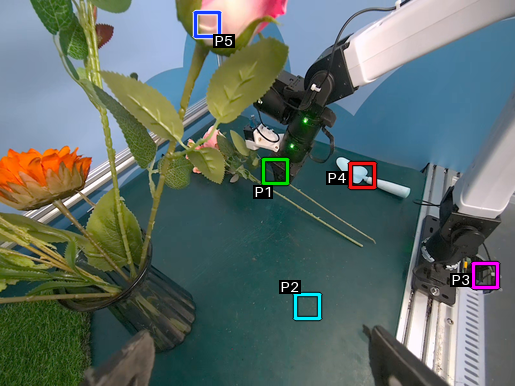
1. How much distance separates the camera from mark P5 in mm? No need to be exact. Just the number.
99
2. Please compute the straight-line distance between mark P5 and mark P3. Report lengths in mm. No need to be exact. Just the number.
615
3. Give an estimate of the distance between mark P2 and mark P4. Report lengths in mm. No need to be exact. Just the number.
361
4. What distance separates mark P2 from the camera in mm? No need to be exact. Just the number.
385
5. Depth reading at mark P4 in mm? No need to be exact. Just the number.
581
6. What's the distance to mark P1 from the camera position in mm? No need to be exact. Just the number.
470
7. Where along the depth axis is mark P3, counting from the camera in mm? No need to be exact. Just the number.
416
